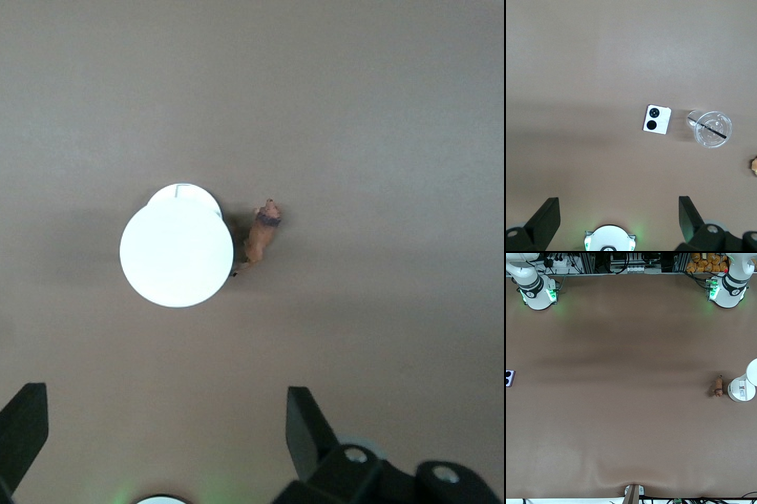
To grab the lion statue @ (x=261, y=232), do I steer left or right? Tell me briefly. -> Looks like right.
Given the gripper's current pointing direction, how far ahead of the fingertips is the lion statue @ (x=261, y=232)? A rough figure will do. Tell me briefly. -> 16 inches or so.
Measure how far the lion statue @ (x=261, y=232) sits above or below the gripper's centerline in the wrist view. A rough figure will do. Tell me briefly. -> Roughly 2 inches up.
